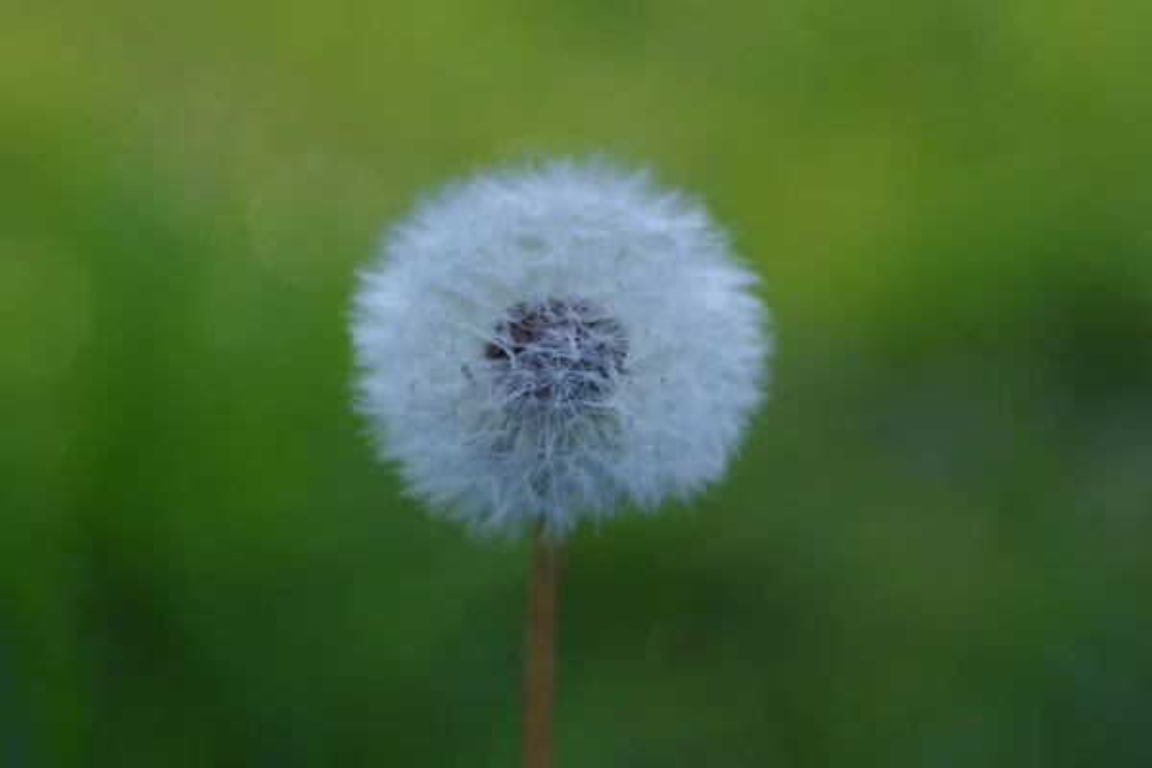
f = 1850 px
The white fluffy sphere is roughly 4 cm across.
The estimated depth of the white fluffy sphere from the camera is 19 cm.
